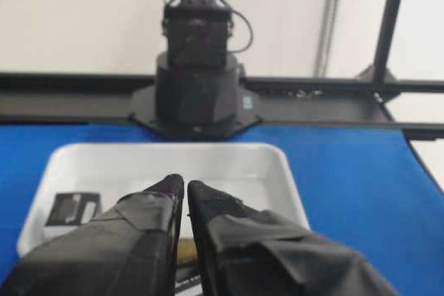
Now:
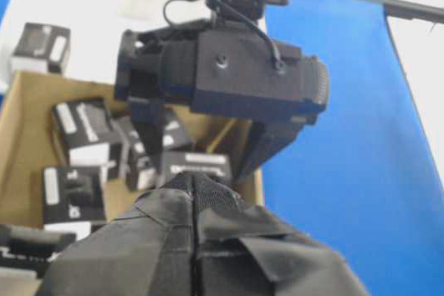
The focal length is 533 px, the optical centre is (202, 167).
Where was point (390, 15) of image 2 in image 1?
[411, 139]
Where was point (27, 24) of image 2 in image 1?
[57, 195]
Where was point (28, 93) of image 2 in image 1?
hidden
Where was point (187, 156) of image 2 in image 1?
out of view
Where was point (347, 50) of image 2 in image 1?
[375, 177]
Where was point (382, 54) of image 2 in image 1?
[412, 176]
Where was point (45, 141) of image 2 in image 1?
out of view
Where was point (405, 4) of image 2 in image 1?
[423, 127]
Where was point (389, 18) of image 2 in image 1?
[411, 142]
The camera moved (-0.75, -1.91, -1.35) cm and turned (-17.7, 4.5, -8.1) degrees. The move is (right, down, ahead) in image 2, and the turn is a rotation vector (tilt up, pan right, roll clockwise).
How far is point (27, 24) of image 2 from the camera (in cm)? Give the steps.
Match in image 1: (57, 195)
Lens distortion: small
With the camera's turn undone = (57, 195) rotated by (17.7, -4.5, 8.1) degrees = (14, 1)
Disparity in y = 1 - 24 = -23 px
Pixels from centre = 1 - 167 = -166 px
Depth = (focal length × move down - pixels from centre × move ahead) / disparity = (533 × (-1.91) - (-166) × (-1.35)) / (-23) = (-1018.03 - 224.1) / (-23) = -1242.13 / (-23) = 54.0 cm
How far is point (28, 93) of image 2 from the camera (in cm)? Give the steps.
Match in image 1: hidden, so can't triangulate
Depth by eye ≈ 49.0 cm
